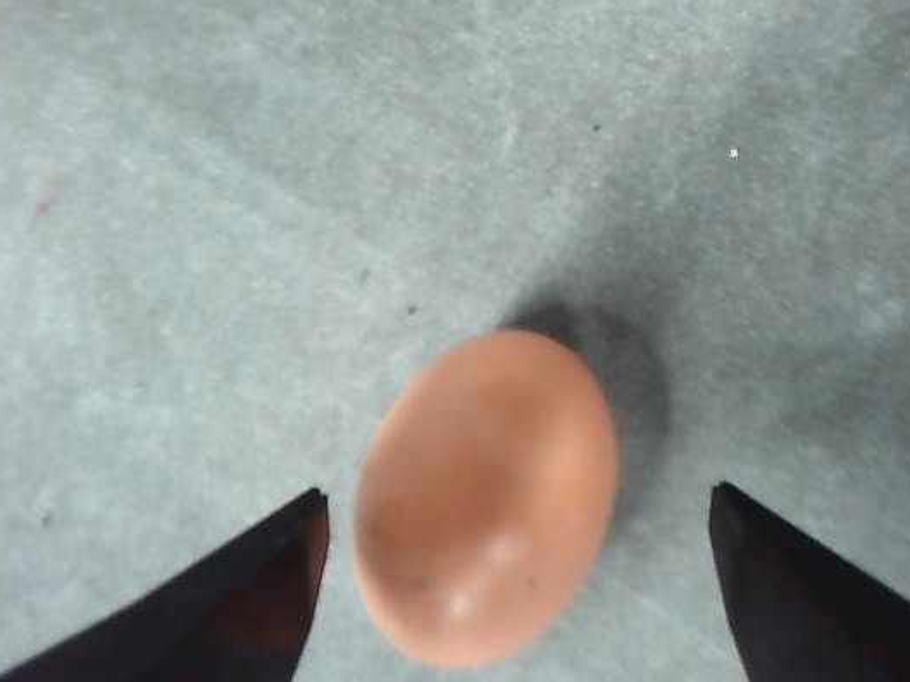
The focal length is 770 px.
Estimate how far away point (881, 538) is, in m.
0.140
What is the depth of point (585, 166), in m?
0.148
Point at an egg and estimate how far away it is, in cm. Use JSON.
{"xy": [488, 483], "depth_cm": 11.6}
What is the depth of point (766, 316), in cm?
14.3
